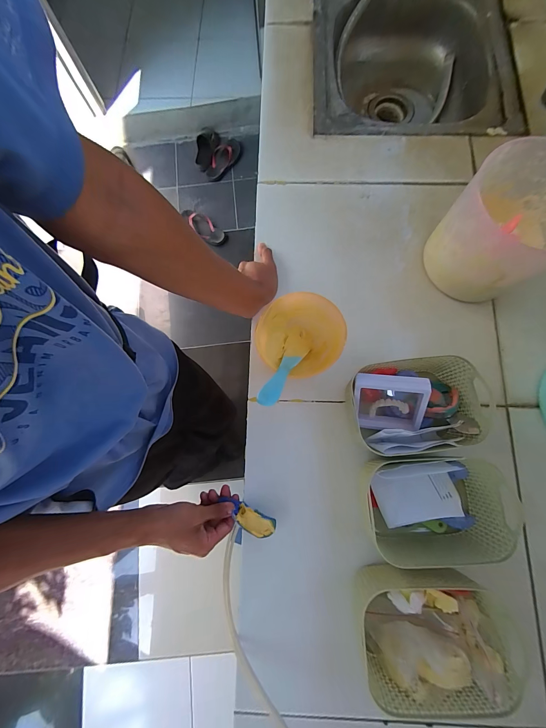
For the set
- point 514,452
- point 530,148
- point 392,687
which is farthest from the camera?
point 514,452

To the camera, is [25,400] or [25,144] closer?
[25,144]

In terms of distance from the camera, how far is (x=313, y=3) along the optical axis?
24.00 inches

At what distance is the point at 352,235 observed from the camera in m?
0.514

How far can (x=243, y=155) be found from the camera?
144.4cm

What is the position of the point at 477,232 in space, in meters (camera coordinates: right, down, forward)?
(0.263, -0.169, 0.373)

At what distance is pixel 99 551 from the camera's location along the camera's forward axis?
0.342 meters

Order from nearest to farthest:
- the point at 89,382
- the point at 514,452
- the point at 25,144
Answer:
the point at 25,144 < the point at 89,382 < the point at 514,452

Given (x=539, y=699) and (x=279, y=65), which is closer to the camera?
(x=539, y=699)

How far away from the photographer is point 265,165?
20.94 inches

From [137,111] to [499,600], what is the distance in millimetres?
2140

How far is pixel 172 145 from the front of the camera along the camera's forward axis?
4.931 ft

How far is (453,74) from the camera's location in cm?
69.2

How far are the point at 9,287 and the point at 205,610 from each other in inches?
57.12

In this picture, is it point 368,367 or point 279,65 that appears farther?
point 279,65

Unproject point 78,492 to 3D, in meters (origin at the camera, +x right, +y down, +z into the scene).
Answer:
(-0.253, 0.166, 0.377)

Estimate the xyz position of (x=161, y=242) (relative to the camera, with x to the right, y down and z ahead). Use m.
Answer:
(-0.107, -0.117, 0.280)

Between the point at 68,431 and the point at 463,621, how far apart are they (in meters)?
0.504

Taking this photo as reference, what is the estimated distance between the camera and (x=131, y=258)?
27.8 centimetres

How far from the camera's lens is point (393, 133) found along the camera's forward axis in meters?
0.548

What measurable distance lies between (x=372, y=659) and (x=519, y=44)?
1095 millimetres

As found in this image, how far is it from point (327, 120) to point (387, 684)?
2.844 ft

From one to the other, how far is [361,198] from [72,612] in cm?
164.4
